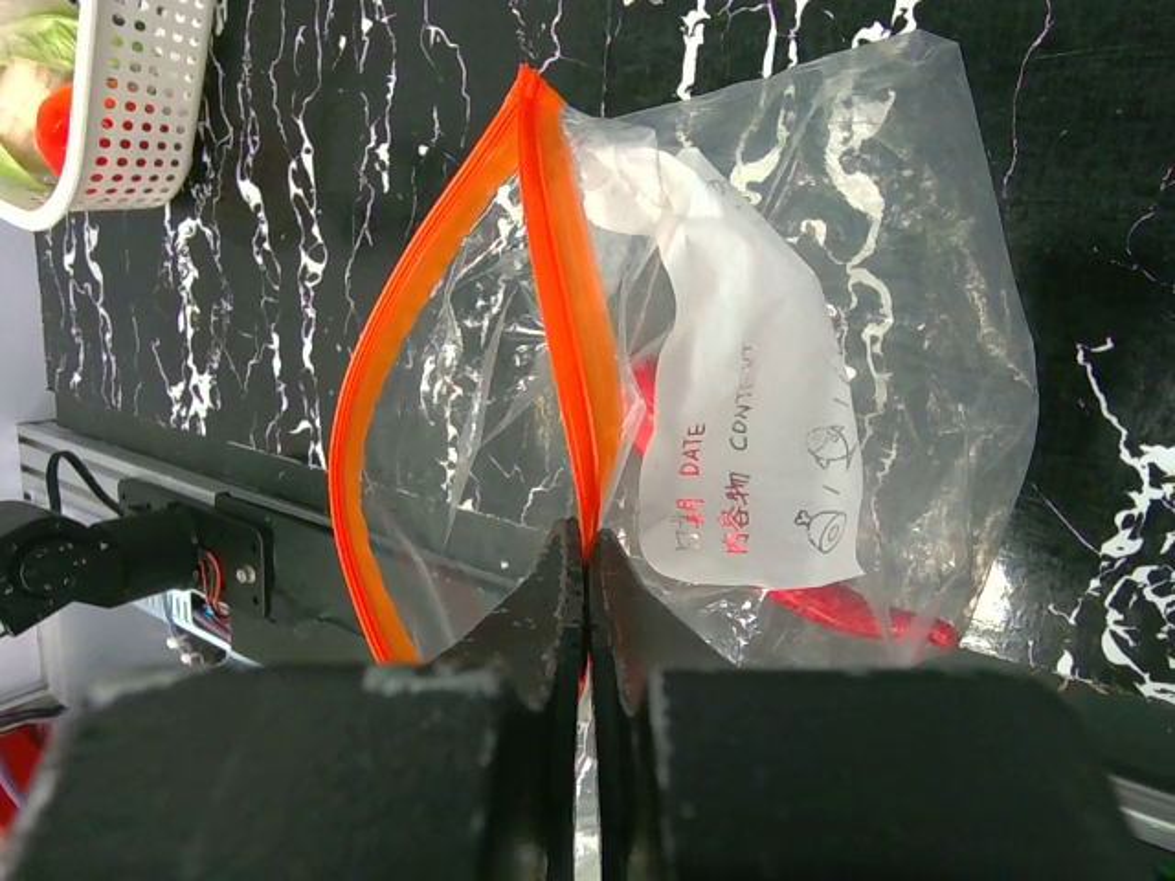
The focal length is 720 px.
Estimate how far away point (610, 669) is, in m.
0.08
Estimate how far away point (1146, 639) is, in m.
0.25
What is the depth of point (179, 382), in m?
0.55
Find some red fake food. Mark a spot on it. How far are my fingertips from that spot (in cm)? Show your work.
Where the fingertips would meet: pixel (586, 542), depth ≈ 14.9 cm
Red fake food: pixel (55, 109), depth ≈ 44.4 cm
Ahead = object depth − fingertip depth = 44.4 − 14.9 = 29.5 cm
Right of the fingertips ≈ -33.5 cm
Down from the fingertips ≈ -23.1 cm
Total distance = √(ahead² + right² + down²) = √(29.5² + (-33.5)² + (-23.1)²) = 50.3 cm
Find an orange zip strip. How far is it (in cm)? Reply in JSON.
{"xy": [577, 325], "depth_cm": 12.5}
